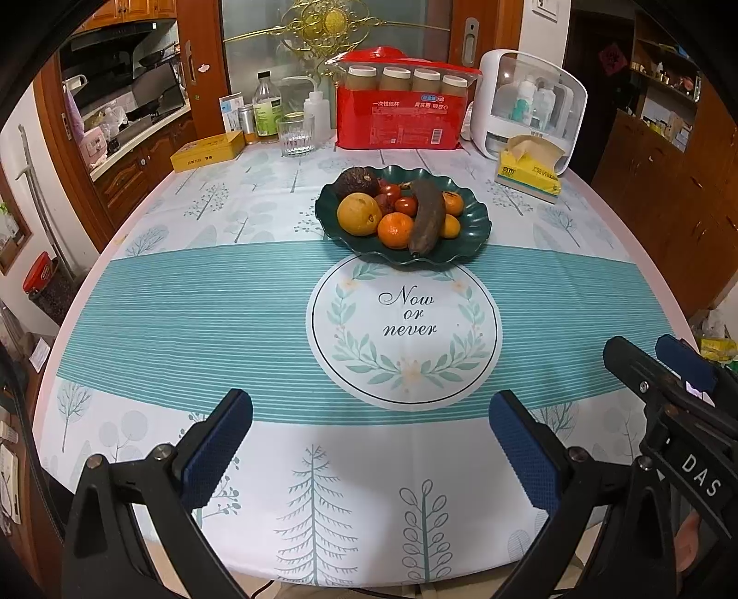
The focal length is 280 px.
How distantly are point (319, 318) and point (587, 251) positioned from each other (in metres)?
0.450

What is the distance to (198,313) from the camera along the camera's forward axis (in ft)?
0.925

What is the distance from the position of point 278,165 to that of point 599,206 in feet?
2.465

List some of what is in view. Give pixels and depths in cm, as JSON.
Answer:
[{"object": "dark green scalloped plate", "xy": [475, 231], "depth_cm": 35.1}]

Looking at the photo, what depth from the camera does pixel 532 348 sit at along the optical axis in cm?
26.3

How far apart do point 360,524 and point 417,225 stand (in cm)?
29.4

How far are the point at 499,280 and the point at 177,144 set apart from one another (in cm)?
205.3

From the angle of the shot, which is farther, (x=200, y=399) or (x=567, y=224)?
(x=567, y=224)

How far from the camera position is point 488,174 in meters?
0.503

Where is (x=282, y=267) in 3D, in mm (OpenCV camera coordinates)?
(-100, -53, 324)

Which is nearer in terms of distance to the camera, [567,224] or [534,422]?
[534,422]

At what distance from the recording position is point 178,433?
200 millimetres

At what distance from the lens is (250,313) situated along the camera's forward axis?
28.3 centimetres

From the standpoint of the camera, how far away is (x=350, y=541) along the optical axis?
16.0cm

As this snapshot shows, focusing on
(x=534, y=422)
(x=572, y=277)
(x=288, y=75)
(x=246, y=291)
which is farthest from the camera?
(x=288, y=75)

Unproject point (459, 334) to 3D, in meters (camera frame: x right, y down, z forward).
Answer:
(0.092, 0.022, 0.273)

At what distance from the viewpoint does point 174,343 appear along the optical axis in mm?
257

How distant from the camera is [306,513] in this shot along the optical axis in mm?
172
